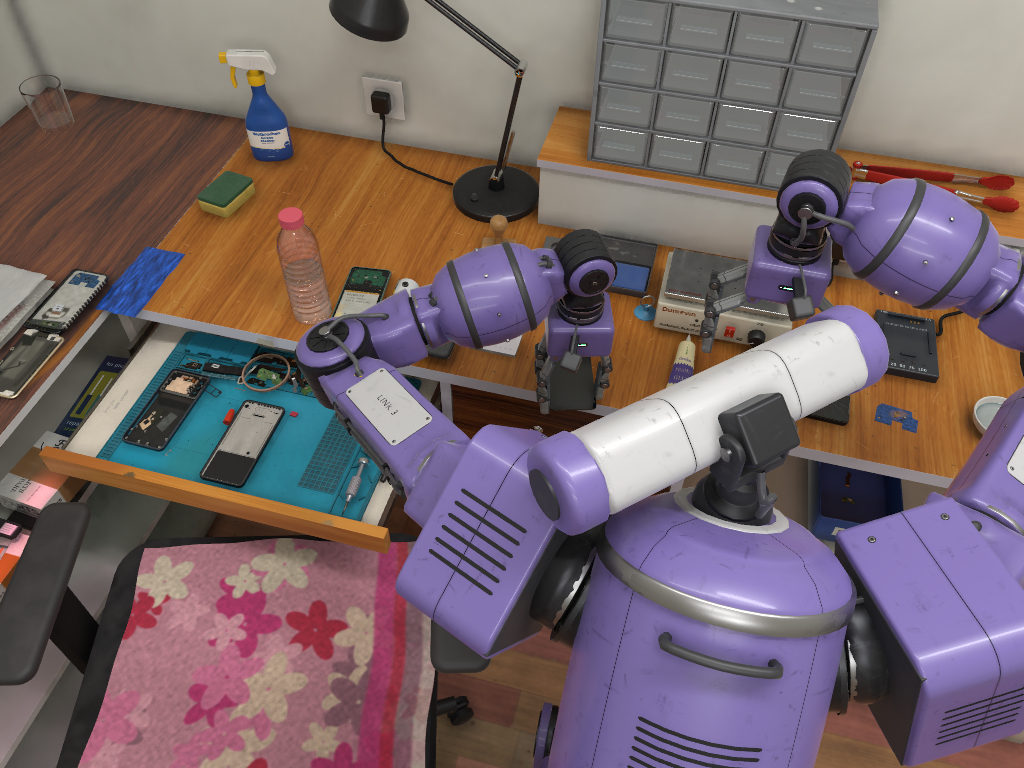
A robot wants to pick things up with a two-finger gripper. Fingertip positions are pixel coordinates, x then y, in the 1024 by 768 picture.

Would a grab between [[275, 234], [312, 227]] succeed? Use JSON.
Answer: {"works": true}

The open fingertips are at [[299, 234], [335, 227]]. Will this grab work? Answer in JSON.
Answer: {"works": false, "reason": "finger_hits_object"}

